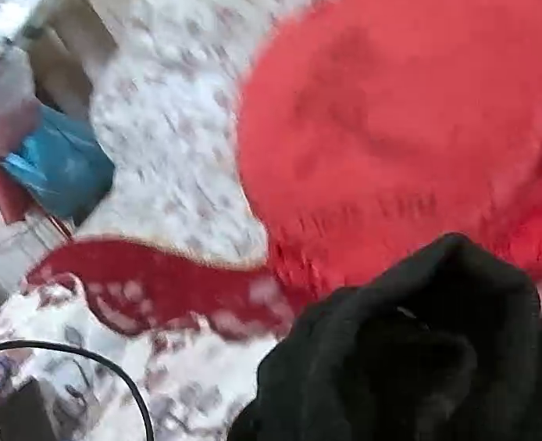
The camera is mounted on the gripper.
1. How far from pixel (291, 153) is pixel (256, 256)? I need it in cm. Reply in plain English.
The distance separating pixel (256, 256) and pixel (291, 153) is roughly 21.0 centimetres.
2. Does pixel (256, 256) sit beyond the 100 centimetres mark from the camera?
no
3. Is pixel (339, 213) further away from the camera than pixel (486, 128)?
yes
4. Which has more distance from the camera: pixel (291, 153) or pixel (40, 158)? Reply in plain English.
Between pixel (291, 153) and pixel (40, 158), the one that lies farther from the camera is pixel (40, 158).
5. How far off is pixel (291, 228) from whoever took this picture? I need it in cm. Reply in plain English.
The range from the camera to pixel (291, 228) is 44.0 centimetres.
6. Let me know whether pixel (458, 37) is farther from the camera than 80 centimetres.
no
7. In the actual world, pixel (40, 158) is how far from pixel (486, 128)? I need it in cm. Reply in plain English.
The straight-line distance between pixel (40, 158) and pixel (486, 128) is 98.5 centimetres.
